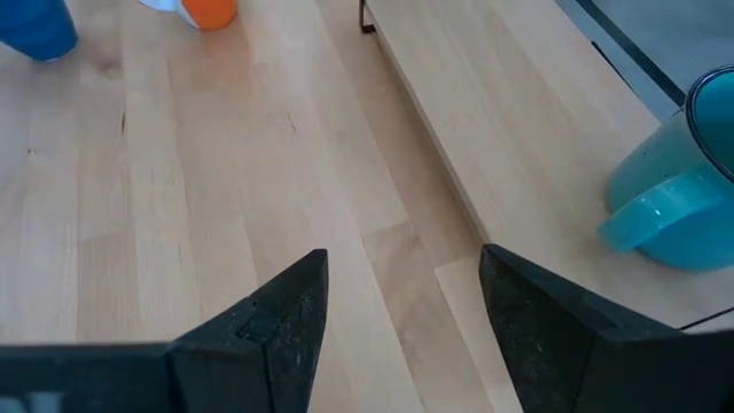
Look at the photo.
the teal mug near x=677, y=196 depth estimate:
21.1 cm.
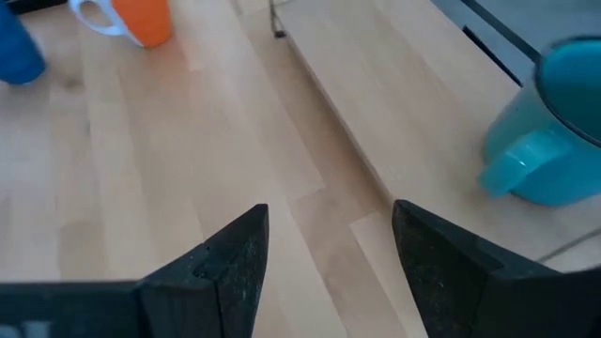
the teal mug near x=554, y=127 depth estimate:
20.7 cm.
